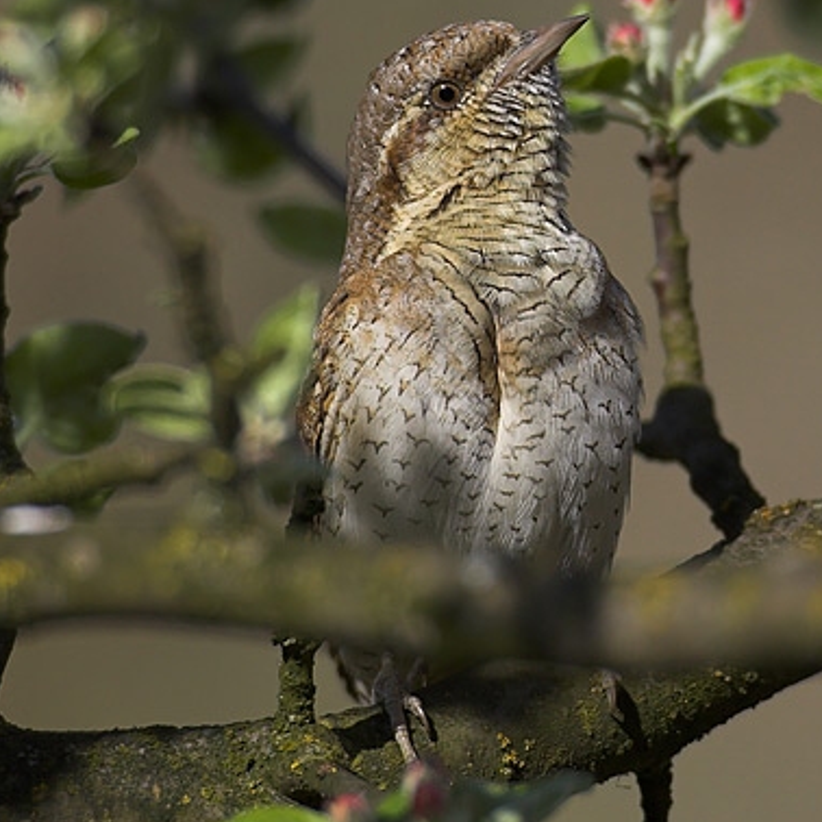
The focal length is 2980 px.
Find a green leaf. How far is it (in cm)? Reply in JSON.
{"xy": [70, 381], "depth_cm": 43.1}
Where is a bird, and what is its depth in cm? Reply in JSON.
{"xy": [464, 346], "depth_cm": 53.0}
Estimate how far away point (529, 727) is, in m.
0.44
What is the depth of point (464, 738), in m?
0.44
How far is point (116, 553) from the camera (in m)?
0.32
